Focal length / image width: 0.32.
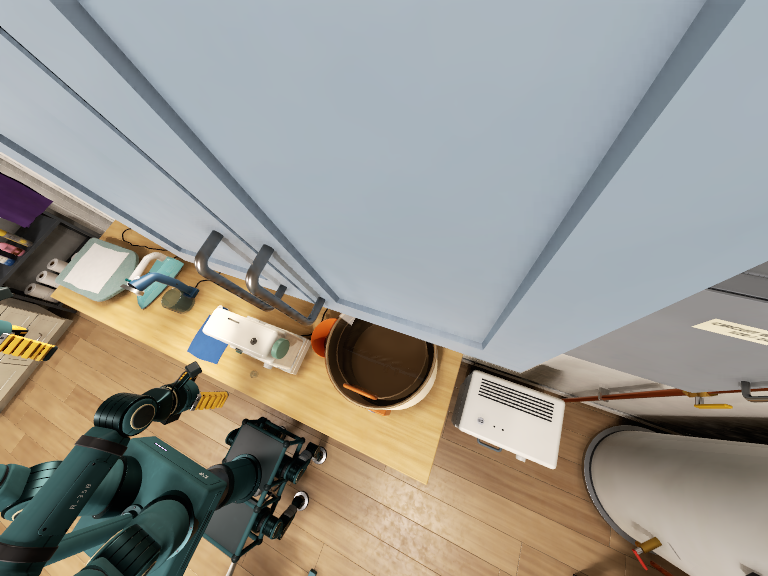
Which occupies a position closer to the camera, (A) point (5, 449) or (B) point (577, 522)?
(B) point (577, 522)

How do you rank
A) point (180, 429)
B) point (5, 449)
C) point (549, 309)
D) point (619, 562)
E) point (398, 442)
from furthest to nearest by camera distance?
point (5, 449) → point (180, 429) → point (619, 562) → point (398, 442) → point (549, 309)

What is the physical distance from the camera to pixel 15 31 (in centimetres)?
10.7

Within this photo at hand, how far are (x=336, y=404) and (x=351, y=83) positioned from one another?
1044 mm

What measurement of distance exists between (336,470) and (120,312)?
4.824 ft

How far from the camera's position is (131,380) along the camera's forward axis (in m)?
2.199

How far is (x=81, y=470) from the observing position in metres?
0.435

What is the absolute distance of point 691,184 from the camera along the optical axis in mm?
67

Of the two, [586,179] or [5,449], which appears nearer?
[586,179]

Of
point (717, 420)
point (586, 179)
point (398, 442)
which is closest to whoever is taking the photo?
point (586, 179)

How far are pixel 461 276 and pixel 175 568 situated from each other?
123.0cm

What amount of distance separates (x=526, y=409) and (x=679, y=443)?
2.100 ft

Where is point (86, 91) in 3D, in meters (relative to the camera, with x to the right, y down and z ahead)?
(-0.138, -0.091, 0.126)

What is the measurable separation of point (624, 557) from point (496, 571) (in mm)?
610

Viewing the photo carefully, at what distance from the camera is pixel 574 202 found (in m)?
0.090

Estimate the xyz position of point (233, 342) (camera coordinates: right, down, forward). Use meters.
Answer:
(-0.492, 0.178, 0.887)

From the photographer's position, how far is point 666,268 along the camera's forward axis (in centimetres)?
9.3

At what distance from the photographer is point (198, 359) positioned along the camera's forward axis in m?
1.168

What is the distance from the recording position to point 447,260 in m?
0.155

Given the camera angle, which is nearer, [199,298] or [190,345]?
[190,345]

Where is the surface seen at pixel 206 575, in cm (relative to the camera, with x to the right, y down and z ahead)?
(-103.4, 167.5, 158.1)

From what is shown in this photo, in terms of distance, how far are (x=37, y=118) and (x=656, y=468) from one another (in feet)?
5.710

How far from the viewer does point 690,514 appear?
863 millimetres
